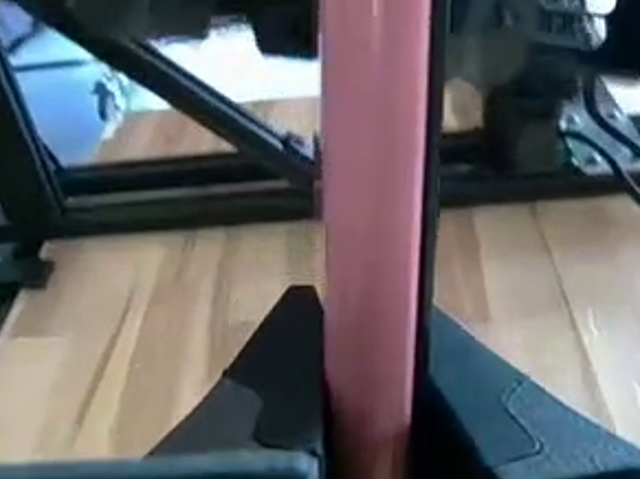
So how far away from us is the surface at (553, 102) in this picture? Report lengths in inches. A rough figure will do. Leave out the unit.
18

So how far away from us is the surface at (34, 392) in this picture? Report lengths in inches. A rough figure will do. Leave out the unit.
16

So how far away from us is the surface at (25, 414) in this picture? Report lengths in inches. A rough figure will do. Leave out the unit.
16

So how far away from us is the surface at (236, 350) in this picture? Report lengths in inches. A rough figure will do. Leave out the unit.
17

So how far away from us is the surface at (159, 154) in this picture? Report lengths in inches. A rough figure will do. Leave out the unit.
23

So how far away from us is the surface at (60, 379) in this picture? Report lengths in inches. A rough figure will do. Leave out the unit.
17

